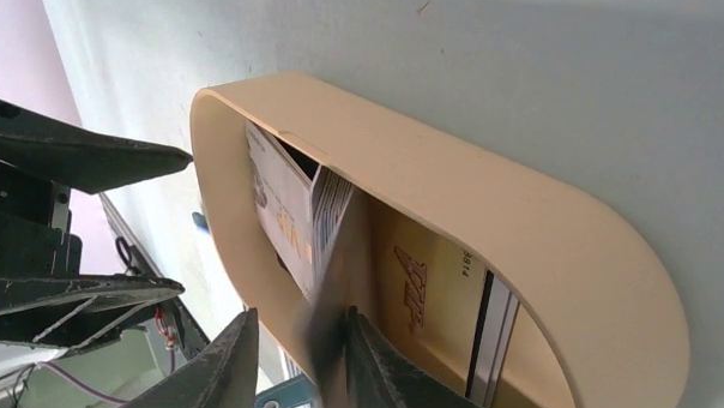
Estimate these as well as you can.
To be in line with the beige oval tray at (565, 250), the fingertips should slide 5 cm right.
